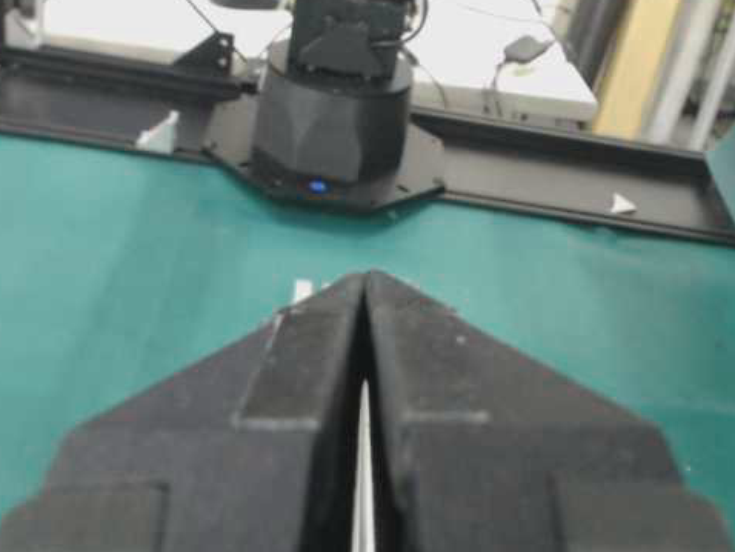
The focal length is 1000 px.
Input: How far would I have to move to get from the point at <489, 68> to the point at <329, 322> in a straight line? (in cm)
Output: 111 cm
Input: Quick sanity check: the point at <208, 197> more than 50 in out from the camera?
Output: no
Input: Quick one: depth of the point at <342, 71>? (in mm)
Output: 724 mm
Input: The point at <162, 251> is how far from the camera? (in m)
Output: 0.71 m
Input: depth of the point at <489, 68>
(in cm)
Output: 119 cm
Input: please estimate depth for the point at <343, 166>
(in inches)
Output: 30 in
